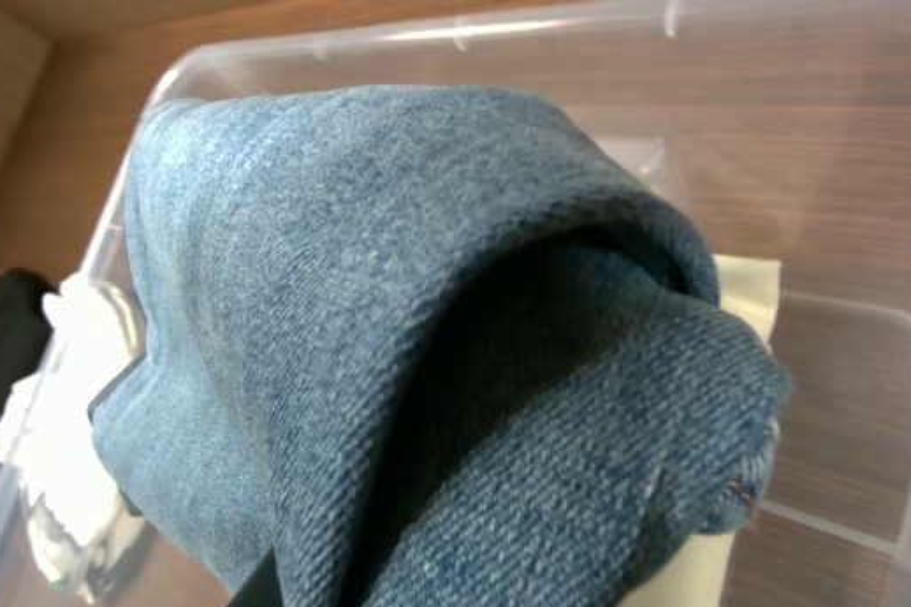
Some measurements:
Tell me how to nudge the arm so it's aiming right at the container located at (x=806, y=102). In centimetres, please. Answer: 15.1 cm to the right / 5.5 cm up
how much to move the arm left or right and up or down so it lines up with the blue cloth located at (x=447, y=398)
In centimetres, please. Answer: 0.3 cm to the right / 3.5 cm up
